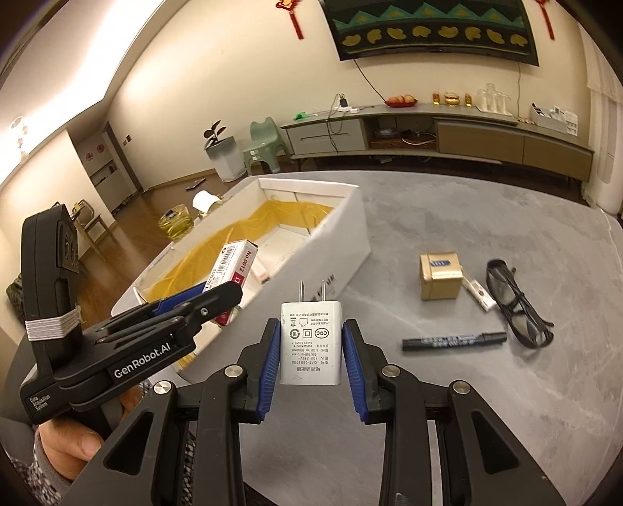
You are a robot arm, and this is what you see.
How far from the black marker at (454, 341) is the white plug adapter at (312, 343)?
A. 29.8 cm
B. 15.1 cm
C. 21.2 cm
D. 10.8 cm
C. 21.2 cm
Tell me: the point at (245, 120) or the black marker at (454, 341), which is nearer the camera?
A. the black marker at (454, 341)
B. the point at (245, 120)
A. the black marker at (454, 341)
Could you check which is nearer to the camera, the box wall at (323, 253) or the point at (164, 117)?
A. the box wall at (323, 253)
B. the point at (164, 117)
A. the box wall at (323, 253)
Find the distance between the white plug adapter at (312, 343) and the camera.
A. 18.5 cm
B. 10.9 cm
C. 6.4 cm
B. 10.9 cm
